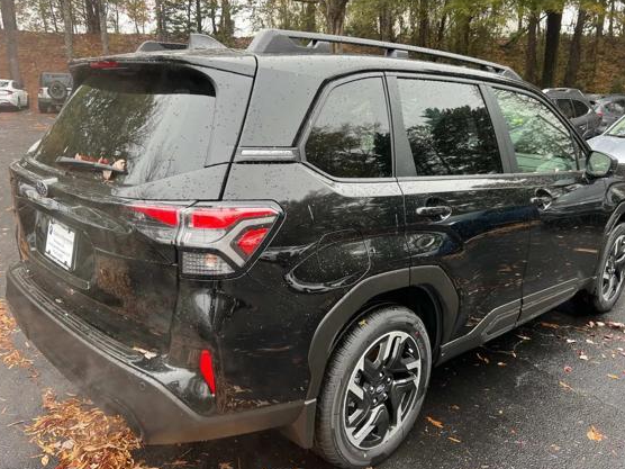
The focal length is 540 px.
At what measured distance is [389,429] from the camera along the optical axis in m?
2.61

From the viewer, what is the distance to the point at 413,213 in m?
2.44

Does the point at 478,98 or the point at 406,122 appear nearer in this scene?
the point at 406,122

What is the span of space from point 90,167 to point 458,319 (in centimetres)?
192

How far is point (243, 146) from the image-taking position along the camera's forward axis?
6.47 feet

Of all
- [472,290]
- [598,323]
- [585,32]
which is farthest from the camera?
[585,32]

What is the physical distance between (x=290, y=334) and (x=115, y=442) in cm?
127

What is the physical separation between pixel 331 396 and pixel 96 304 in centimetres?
104

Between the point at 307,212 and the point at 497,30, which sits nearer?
the point at 307,212

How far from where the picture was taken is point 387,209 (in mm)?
2331

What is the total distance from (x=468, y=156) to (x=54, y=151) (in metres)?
2.07

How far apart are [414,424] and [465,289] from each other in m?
0.78

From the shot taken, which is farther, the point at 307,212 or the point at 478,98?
the point at 478,98

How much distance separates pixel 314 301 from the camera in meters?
2.10

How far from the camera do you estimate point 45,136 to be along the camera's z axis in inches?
112

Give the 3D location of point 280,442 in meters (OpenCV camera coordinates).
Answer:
(-0.16, 1.05, 2.73)

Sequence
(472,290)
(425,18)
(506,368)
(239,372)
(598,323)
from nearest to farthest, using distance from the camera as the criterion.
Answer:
(239,372) < (472,290) < (506,368) < (598,323) < (425,18)

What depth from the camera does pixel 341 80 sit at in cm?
231

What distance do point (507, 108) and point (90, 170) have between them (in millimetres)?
2324

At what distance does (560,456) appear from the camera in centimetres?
268

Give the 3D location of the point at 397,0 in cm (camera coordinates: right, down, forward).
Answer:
(309, -849, 1982)

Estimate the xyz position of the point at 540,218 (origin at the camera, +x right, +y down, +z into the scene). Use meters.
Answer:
(1.36, -0.09, 3.23)

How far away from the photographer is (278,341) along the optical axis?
80.1 inches
